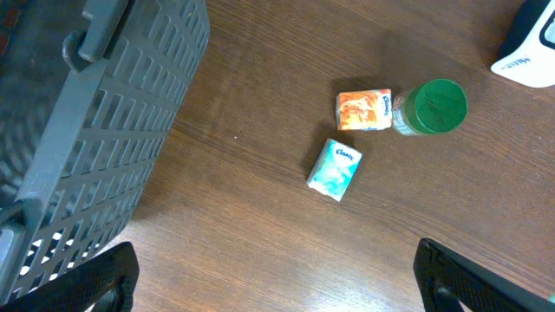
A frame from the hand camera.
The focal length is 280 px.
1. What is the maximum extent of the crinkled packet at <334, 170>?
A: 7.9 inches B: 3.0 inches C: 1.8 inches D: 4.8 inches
B: 3.0 inches
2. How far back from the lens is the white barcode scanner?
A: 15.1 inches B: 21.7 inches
A: 15.1 inches
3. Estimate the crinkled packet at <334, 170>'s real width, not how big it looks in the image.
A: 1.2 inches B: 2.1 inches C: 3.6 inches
B: 2.1 inches
